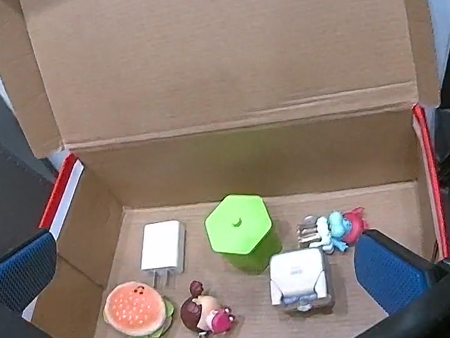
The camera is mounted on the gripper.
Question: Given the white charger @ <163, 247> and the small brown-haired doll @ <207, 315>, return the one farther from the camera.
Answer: The white charger

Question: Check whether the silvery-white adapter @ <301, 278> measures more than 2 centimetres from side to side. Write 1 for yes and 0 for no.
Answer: 1

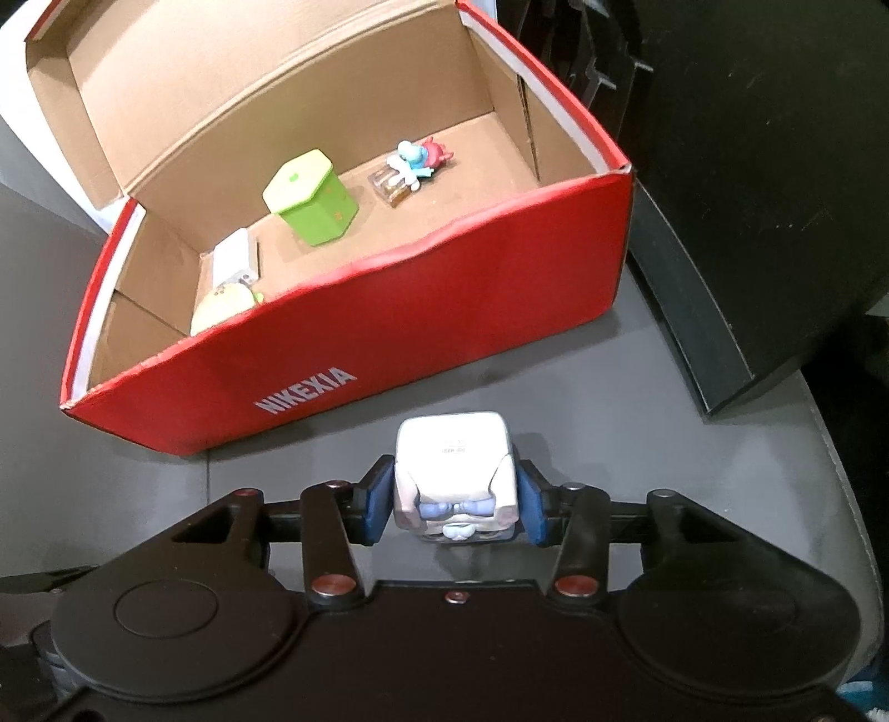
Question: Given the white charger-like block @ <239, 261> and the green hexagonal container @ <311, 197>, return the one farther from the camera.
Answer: The white charger-like block

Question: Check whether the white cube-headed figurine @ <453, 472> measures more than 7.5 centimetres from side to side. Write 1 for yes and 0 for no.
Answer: 0

